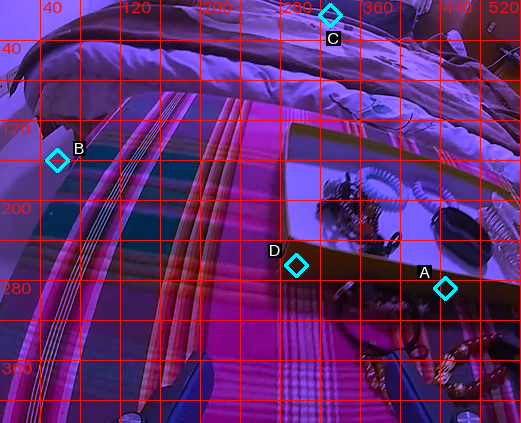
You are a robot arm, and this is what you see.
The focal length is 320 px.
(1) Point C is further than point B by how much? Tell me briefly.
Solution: 56.9cm more distance.
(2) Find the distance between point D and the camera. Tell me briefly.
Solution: Estimated at 19.1cm.
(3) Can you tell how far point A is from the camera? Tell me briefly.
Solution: Looks like 19.5cm.
